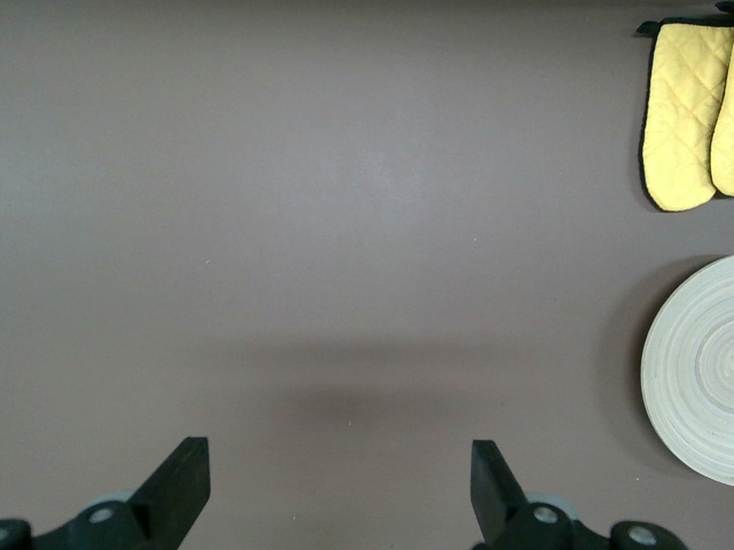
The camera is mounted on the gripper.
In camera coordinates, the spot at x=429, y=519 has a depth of 58.5cm.
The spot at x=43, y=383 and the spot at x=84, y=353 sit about 6.9cm from each other.
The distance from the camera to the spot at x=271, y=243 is 56.2cm.
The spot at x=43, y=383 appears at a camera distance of 57.6cm.
